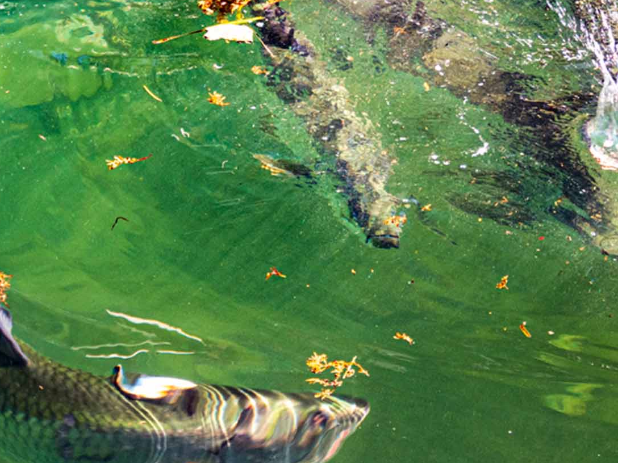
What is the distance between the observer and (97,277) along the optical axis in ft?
10.1

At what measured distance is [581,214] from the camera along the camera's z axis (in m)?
3.30

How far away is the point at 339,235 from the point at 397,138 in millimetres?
557

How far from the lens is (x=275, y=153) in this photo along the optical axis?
3360 mm

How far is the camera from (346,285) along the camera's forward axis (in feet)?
10.2

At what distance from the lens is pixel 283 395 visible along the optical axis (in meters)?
2.93

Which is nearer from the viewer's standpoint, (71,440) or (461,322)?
(71,440)

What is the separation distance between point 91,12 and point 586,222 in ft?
8.41

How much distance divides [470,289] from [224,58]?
157 centimetres

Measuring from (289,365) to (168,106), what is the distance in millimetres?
1317

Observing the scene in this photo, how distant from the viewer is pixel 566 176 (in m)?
3.40

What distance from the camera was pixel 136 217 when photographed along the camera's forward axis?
10.5 ft

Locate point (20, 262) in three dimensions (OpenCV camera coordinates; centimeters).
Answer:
(-118, 13, 308)

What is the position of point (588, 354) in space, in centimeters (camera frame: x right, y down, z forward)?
(112, 49, 308)

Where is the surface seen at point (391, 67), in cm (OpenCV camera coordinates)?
(39, -79, 364)

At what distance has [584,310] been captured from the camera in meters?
3.11

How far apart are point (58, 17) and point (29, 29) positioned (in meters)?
0.15

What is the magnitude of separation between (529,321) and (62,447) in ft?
6.00

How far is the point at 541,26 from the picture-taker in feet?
12.6

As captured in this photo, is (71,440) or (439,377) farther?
(439,377)
